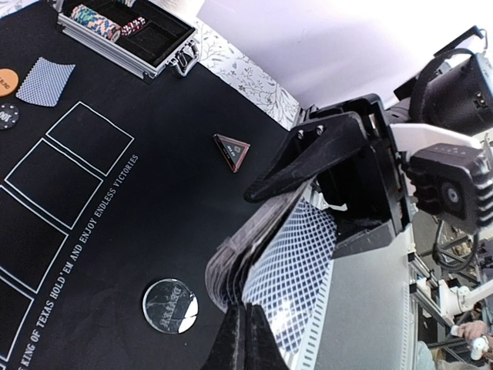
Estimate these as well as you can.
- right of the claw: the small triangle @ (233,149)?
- nope
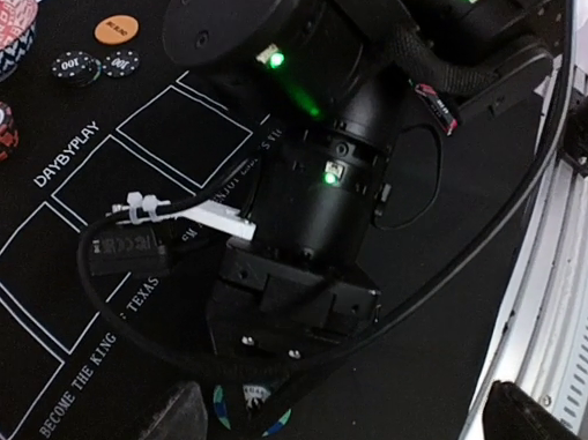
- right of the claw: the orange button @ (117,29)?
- nope
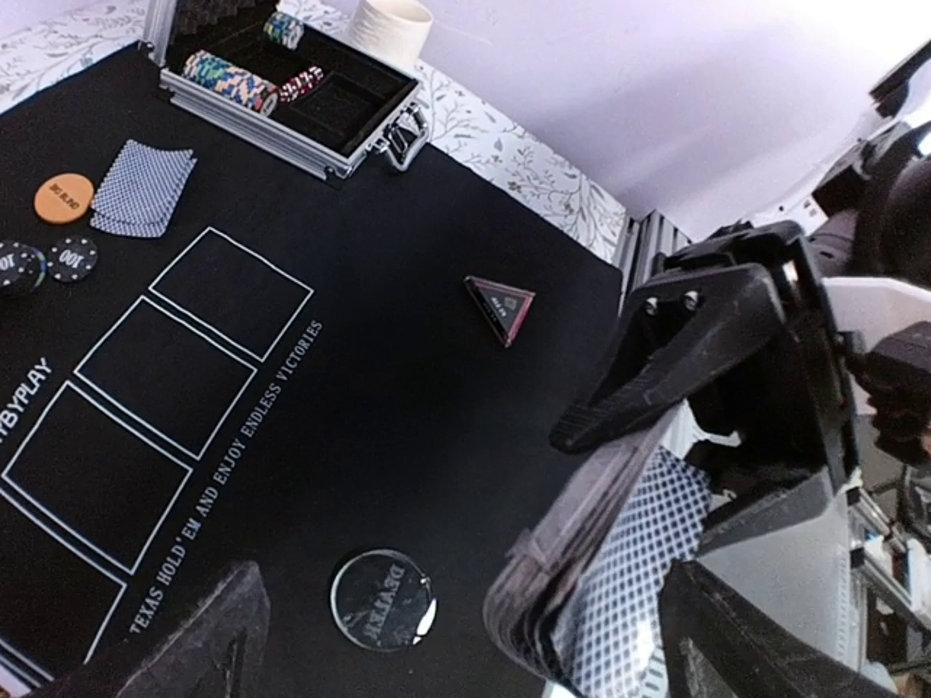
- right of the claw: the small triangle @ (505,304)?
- yep
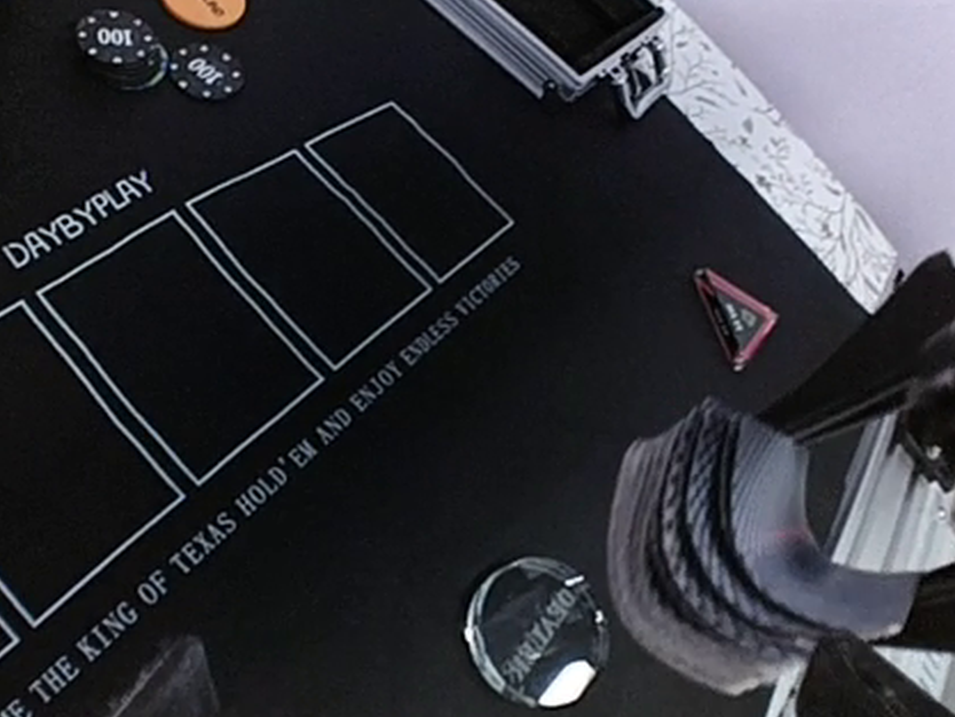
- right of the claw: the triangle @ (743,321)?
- yep
